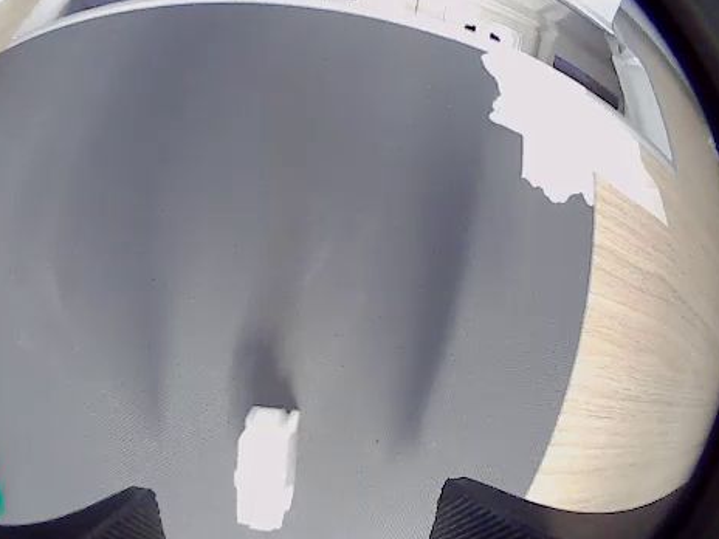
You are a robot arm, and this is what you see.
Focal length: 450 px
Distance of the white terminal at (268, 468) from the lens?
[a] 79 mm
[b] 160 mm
[a]
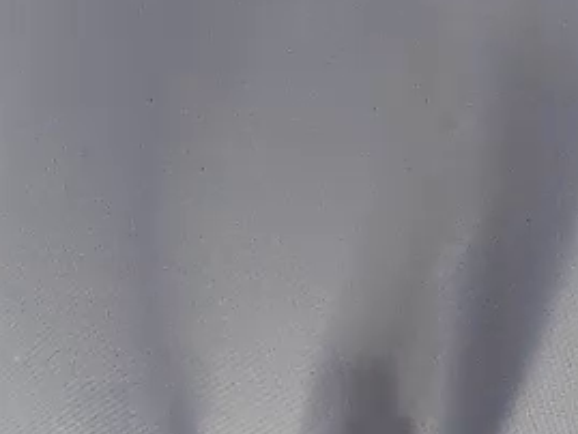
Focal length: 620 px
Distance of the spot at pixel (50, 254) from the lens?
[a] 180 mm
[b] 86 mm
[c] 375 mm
[b]
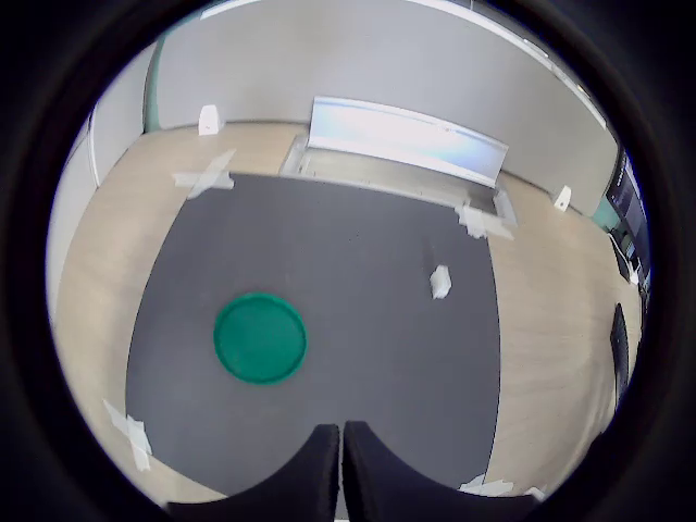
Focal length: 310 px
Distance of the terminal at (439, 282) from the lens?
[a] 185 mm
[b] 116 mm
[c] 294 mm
[c]
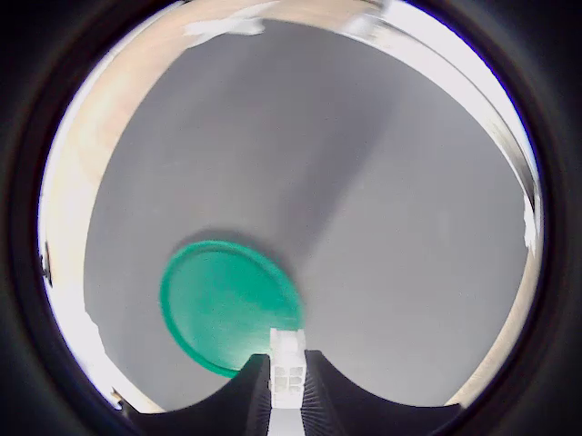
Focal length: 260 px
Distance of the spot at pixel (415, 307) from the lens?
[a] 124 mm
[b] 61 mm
[a]
